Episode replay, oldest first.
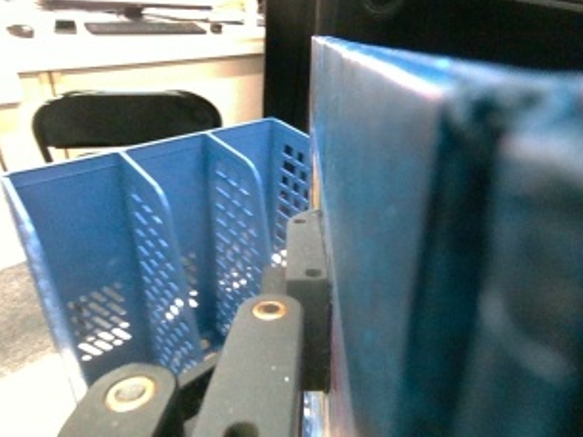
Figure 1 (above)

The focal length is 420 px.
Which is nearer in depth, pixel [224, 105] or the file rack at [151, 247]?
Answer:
file rack at [151, 247]
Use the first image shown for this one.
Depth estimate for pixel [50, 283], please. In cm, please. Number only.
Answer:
28.3
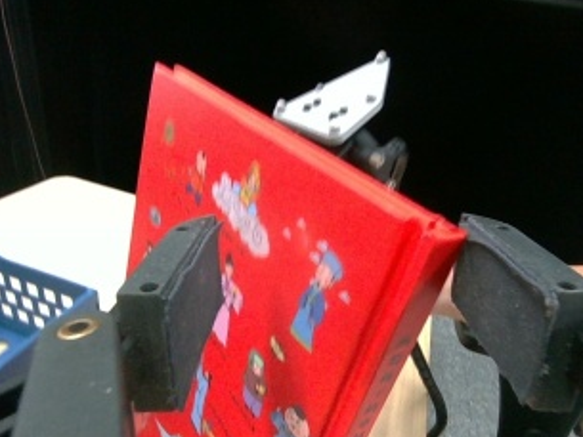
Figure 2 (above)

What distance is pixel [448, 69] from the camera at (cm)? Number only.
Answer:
107.0
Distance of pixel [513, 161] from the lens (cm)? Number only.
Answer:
110.7
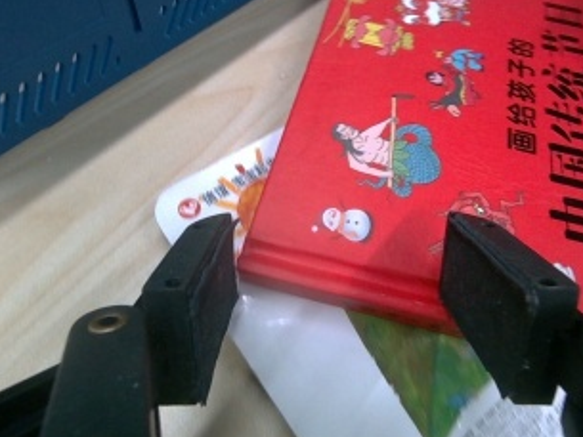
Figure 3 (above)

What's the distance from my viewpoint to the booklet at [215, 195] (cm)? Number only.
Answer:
13.1
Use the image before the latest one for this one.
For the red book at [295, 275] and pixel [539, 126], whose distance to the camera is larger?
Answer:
pixel [539, 126]
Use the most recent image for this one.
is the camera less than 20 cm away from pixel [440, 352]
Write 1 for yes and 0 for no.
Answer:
1
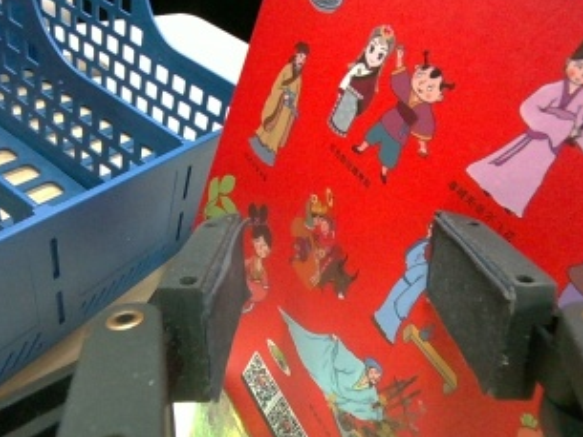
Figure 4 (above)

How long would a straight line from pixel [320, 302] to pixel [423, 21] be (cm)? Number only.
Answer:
10.0
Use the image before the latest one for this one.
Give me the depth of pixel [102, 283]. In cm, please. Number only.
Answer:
12.3
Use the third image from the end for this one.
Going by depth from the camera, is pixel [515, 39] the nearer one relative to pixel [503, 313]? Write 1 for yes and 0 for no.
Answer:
0
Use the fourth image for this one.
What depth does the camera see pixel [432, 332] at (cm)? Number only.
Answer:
12.4
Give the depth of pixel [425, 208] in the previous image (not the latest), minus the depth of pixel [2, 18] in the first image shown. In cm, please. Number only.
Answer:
-135.5
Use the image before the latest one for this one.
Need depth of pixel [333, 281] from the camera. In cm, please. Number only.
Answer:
9.3
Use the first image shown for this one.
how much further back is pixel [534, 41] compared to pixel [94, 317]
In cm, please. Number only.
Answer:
73.6
